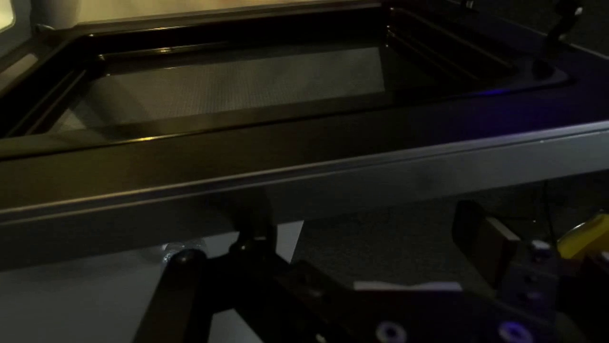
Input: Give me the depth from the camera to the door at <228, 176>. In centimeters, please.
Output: 10.9 centimeters
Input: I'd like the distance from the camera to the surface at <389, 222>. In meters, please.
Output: 2.070 meters
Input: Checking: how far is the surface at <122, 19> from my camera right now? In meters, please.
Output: 0.299 meters
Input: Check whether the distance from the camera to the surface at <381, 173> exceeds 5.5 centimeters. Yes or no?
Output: yes
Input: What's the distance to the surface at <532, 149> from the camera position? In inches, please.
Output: 4.9 inches
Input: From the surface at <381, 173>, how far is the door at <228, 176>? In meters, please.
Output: 0.054 meters
